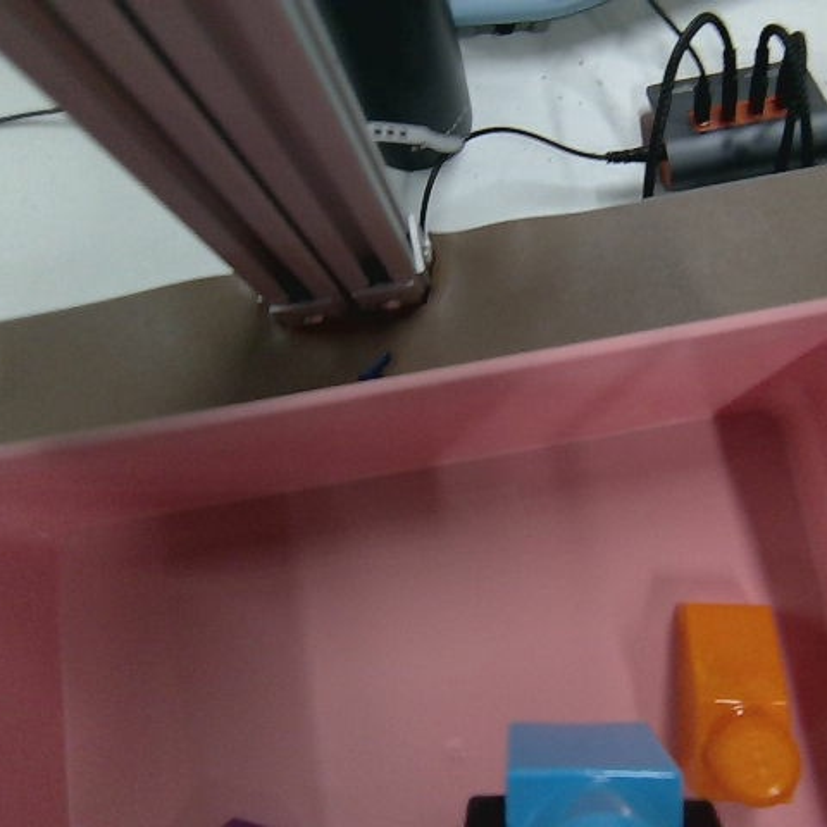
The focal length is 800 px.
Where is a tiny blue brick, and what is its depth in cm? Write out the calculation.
Pixel: (576, 774)
Edge pixels: (509, 775), (681, 775)
Size in the image = 681 - 509 = 172 px
Real size ≈ 2.9 cm
Depth = focal length * real size / size in the image = 800 * 2.9 / 172 = 13.5 cm
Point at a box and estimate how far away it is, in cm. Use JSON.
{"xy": [285, 612], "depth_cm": 31.9}
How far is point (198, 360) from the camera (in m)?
0.345
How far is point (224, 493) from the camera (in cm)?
31.4
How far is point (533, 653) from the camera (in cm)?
31.1
